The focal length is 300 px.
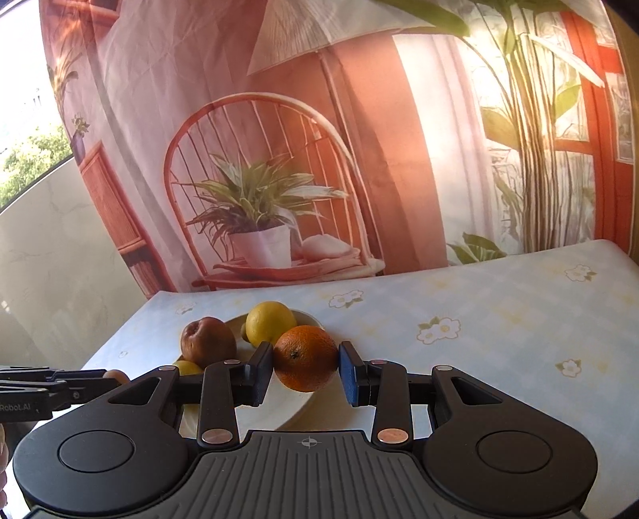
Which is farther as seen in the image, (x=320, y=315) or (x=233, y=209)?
(x=233, y=209)

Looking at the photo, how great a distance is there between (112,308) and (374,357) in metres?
1.045

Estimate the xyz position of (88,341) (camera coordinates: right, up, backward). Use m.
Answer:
(-0.844, -0.240, -0.909)

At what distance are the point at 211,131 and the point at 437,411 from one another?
520 millimetres

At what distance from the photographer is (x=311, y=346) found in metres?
0.130

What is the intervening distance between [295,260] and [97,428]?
498mm

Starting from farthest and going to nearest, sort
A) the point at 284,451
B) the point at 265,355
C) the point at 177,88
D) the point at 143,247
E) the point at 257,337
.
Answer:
1. the point at 143,247
2. the point at 177,88
3. the point at 257,337
4. the point at 265,355
5. the point at 284,451

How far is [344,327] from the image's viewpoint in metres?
0.328

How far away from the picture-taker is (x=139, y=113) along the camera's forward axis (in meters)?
0.469

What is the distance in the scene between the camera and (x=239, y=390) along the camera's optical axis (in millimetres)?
93

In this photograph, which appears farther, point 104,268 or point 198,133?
point 104,268

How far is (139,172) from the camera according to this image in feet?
1.832

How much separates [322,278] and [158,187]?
15.74 inches

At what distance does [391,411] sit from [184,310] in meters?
0.505

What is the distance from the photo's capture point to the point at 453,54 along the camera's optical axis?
276mm

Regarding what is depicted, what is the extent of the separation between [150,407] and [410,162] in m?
0.431

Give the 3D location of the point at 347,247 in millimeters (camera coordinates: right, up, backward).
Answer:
(69, 53, -499)

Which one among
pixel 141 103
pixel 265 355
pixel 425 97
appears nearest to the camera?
pixel 265 355

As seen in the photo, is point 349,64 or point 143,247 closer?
point 349,64

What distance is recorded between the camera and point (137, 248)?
0.704m

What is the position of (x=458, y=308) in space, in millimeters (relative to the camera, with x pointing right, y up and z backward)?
(159, -30, -284)

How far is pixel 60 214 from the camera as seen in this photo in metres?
0.762

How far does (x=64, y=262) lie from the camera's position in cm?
80.7
